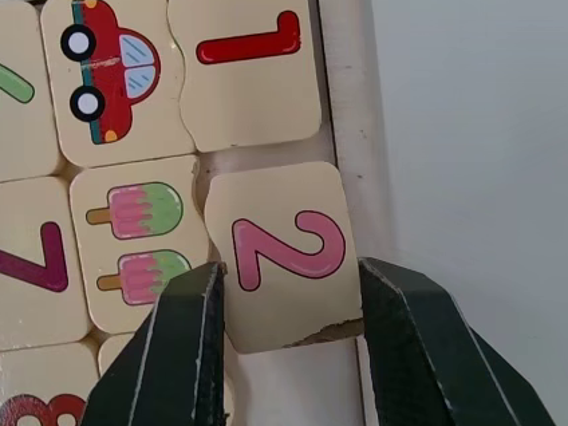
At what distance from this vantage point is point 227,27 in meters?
0.108

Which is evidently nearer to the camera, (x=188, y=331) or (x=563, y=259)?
(x=188, y=331)

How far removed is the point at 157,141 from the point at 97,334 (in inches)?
1.71

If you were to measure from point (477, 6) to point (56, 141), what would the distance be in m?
0.091

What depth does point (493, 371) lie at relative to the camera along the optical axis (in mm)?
68

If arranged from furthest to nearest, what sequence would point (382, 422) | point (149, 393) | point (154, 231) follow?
point (154, 231) > point (382, 422) > point (149, 393)

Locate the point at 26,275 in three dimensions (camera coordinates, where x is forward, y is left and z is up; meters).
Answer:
(0.108, 0.055, -0.013)

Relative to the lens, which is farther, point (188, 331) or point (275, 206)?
point (275, 206)

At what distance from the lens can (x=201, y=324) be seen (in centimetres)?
7.6

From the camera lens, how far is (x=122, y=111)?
0.107m

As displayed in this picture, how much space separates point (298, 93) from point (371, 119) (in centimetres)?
1.6

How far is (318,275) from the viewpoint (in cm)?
9.9

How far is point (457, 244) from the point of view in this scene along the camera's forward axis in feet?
0.380

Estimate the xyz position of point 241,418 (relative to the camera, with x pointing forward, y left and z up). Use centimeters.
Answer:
(11.4, 0.9, -4.6)

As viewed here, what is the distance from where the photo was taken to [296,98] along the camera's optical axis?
10.9 cm

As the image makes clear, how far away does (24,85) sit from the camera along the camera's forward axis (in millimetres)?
106

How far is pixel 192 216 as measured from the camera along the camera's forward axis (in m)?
0.109

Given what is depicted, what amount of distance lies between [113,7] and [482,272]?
0.095m

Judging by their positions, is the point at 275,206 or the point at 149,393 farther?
the point at 275,206

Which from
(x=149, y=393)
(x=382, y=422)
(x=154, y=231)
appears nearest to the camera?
(x=149, y=393)

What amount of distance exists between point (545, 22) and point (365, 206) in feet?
0.172

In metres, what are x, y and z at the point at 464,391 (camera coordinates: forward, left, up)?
(0.065, -0.022, -0.022)

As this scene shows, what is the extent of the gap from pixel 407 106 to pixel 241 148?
0.117 feet
